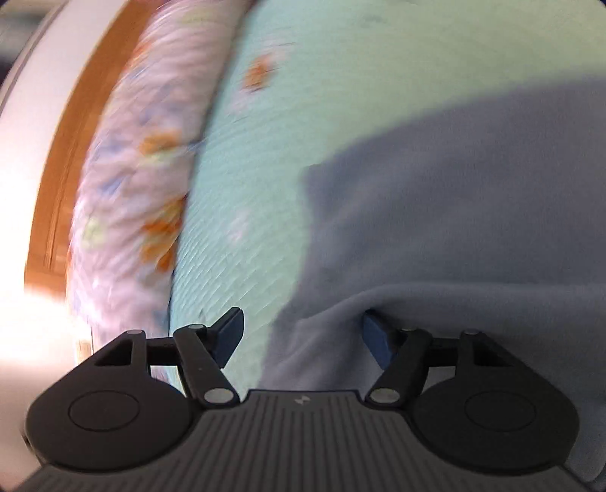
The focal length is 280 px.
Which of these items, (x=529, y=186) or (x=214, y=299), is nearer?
(x=529, y=186)

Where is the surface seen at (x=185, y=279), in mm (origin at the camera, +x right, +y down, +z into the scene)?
(-214, 54, 470)

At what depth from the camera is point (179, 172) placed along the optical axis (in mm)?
530

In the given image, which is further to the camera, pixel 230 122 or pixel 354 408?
pixel 230 122

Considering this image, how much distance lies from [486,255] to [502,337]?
0.127 ft

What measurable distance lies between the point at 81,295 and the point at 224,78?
616 millimetres

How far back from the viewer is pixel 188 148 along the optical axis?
534 mm

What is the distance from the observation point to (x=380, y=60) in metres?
0.209

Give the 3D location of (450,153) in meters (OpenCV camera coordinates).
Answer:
(0.085, -0.056, 0.143)

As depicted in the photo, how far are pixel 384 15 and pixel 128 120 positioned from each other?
1.786 feet

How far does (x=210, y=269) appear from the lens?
1.285ft

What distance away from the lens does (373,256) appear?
15.9 cm

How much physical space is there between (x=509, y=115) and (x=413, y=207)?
0.084m

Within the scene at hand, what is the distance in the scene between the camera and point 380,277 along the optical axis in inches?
5.82

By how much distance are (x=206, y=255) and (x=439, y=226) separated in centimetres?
35.7

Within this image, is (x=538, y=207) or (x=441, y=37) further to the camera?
(x=441, y=37)

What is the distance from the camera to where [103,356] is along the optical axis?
6.4 cm

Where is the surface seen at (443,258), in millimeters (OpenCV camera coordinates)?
(67, 5, 125)

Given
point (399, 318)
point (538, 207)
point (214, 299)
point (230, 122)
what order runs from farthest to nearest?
1. point (230, 122)
2. point (214, 299)
3. point (399, 318)
4. point (538, 207)

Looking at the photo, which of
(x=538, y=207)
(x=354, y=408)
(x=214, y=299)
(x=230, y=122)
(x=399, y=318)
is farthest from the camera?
(x=230, y=122)

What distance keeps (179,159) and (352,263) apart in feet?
1.629

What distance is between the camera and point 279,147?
308 millimetres

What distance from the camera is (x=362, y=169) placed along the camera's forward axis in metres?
0.193
